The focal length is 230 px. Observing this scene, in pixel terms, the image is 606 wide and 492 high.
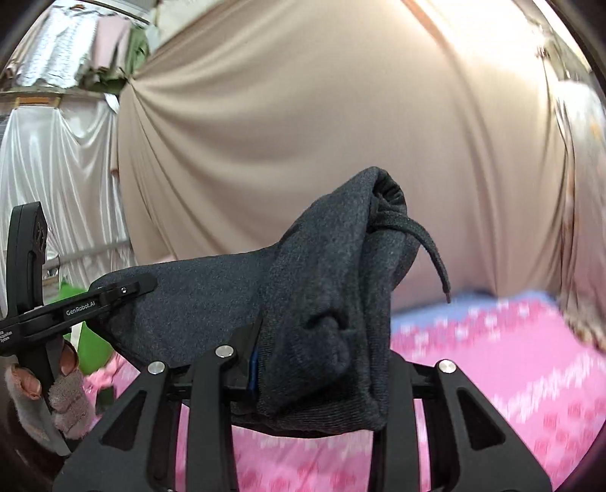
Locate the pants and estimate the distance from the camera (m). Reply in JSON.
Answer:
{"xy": [333, 287], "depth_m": 0.075}

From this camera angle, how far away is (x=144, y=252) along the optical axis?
0.861 m

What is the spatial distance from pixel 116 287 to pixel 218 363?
0.542ft

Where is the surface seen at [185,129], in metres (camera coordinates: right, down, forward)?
(-0.350, -0.354, 0.576)

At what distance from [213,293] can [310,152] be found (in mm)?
402

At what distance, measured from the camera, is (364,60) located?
1.274 feet

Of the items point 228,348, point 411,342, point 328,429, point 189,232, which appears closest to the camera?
point 328,429

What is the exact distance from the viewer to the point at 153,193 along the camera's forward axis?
0.766 metres

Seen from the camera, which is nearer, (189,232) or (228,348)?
(228,348)

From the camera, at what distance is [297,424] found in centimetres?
6.6

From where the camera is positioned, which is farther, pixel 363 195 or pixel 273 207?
pixel 273 207

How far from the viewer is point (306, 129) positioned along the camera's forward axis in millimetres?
480

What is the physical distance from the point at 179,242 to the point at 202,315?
0.709 metres

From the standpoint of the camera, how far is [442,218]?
463 millimetres

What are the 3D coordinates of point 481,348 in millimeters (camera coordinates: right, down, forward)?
(385, 218, 354)

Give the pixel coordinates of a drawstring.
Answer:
(432, 249)

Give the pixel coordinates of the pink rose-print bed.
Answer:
(492, 371)

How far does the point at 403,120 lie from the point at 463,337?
19.90 inches

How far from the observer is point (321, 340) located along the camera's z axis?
0.065 metres

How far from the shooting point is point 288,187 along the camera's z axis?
0.535 meters
